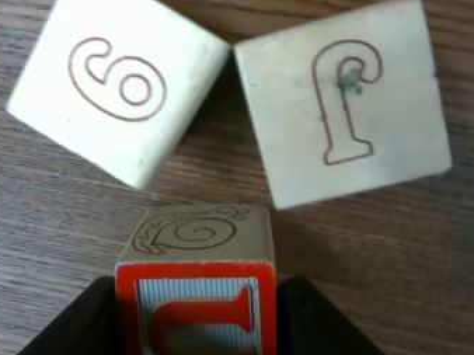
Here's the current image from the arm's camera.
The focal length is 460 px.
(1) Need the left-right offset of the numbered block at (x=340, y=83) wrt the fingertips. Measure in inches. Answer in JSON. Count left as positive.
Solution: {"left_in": -0.9}
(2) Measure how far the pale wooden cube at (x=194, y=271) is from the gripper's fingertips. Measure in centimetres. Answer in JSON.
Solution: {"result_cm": 1.8}
